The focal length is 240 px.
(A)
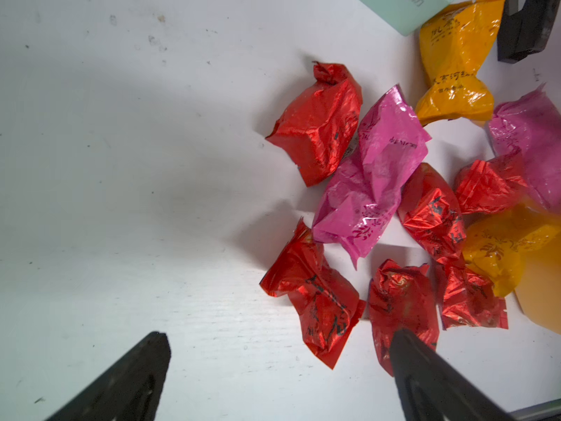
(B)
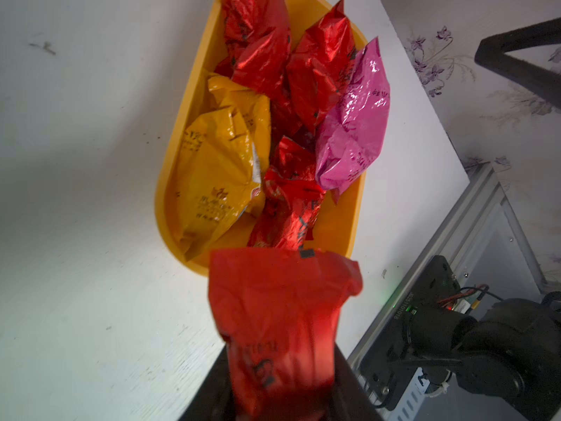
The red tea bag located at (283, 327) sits 6 cm from the camera.
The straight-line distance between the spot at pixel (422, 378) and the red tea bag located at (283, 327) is 35 cm.
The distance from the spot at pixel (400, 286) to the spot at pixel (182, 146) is 31 cm.
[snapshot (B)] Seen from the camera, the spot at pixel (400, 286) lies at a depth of 32 cm.
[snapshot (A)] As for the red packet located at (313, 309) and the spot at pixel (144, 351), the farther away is the red packet located at (313, 309).
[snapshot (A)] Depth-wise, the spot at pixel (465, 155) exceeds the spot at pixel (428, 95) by 6 cm.
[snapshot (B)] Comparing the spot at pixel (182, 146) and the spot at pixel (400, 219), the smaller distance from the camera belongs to the spot at pixel (182, 146).
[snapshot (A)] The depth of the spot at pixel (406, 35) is 22 cm.
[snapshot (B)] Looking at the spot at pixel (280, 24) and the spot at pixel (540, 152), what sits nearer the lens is the spot at pixel (280, 24).
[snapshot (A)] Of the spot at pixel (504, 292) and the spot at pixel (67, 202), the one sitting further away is the spot at pixel (504, 292).
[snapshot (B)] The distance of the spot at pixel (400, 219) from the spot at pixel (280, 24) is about 27 cm.
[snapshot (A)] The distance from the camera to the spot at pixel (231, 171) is 17 cm.
